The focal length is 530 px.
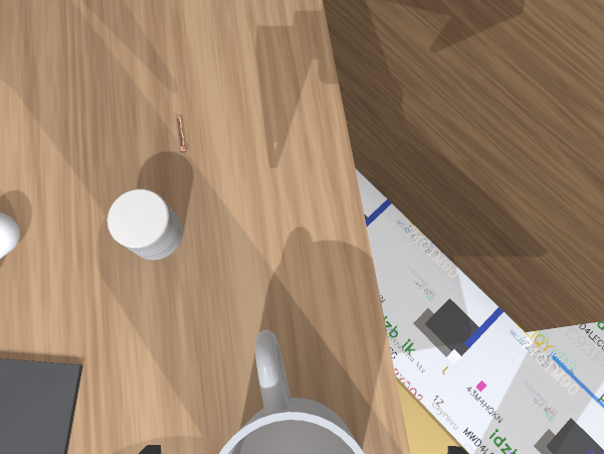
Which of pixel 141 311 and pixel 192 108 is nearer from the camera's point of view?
pixel 141 311

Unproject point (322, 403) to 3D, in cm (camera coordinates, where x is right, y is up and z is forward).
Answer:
(1.2, -10.2, 30.6)

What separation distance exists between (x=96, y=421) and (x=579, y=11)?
0.463 metres

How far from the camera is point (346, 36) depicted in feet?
2.456

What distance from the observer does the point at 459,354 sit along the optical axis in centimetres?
101.7

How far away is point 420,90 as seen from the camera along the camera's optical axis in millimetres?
696

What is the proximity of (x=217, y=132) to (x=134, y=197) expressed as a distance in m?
0.079

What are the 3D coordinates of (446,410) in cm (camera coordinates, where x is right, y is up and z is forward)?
(27.3, -34.5, 99.2)

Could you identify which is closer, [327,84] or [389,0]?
[327,84]

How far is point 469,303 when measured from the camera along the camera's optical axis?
1.041 meters

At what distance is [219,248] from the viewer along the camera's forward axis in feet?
1.081

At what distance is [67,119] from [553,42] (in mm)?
410

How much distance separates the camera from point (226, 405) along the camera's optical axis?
30.6 cm

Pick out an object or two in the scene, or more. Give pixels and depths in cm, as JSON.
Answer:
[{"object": "cylinder", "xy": [145, 224], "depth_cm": 29.5}, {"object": "mug", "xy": [288, 433], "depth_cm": 29.8}, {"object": "bolt", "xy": [181, 136], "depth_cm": 34.5}, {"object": "tile", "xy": [29, 410], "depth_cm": 30.2}]

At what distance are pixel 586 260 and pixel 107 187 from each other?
601mm

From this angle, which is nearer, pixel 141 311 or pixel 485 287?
pixel 141 311

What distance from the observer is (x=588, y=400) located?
0.994 m

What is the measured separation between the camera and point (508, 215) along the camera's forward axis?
0.753 m
